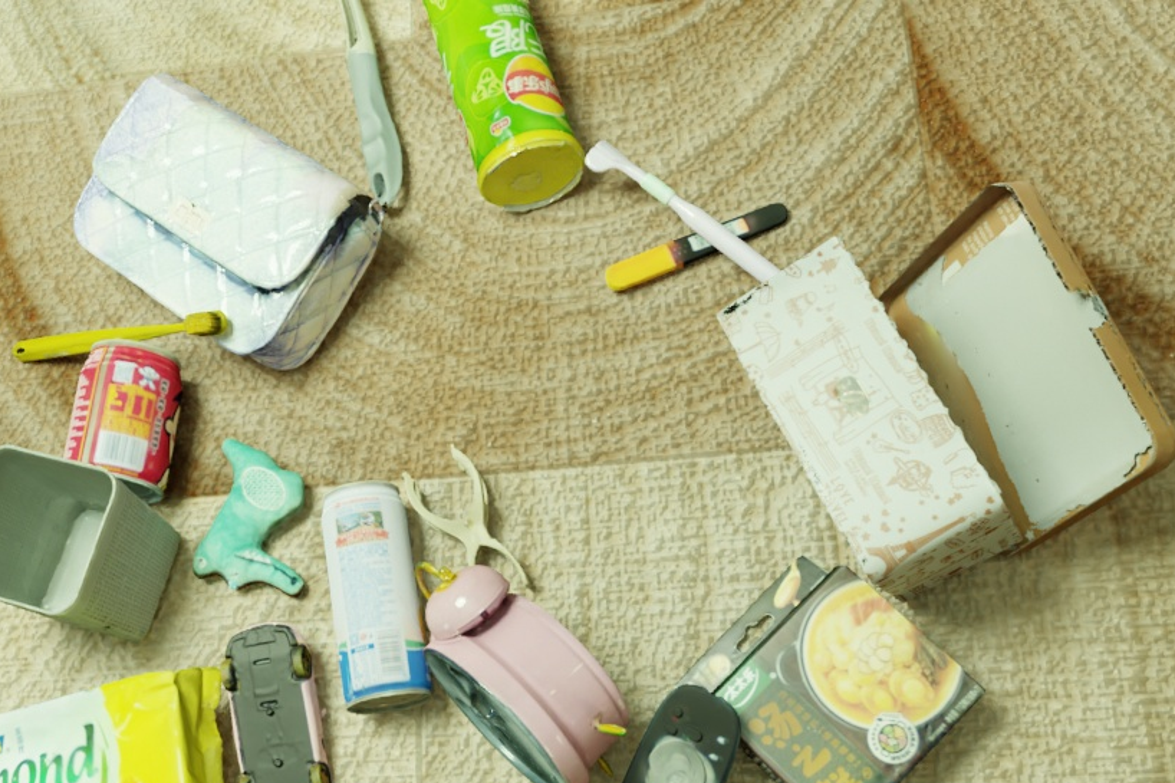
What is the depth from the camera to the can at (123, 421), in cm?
85.8
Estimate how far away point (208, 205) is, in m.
0.836
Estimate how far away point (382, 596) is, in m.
0.772
